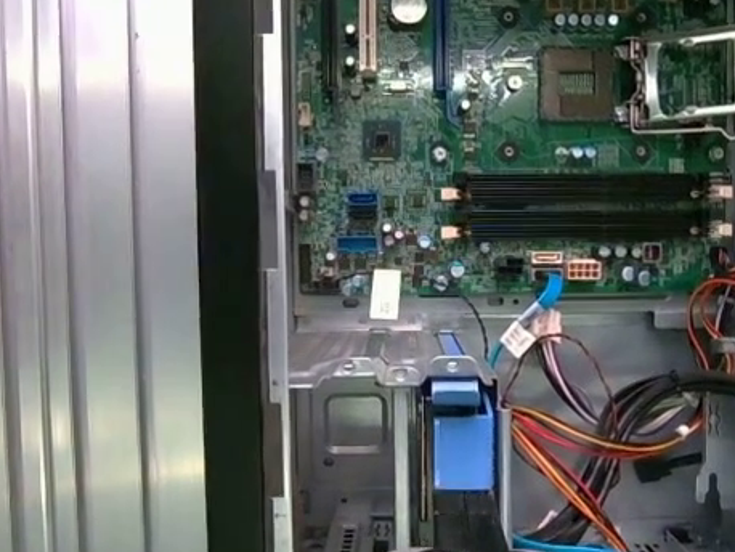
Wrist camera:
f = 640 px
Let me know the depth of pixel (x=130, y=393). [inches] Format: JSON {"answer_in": 15.5}
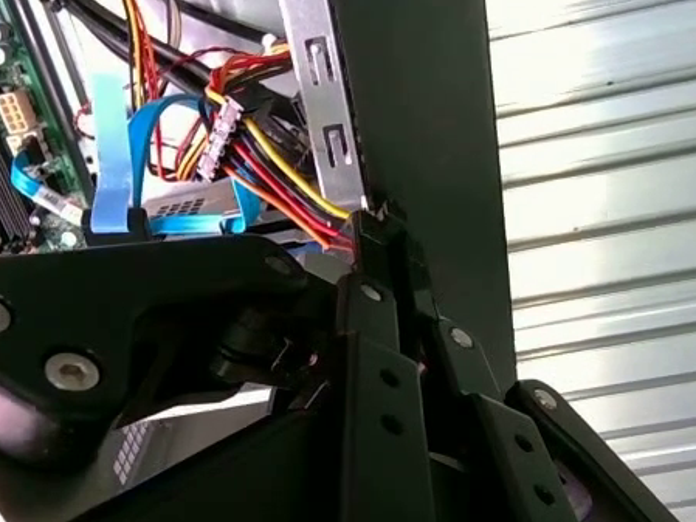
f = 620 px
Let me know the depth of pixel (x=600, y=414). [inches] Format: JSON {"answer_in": 16.7}
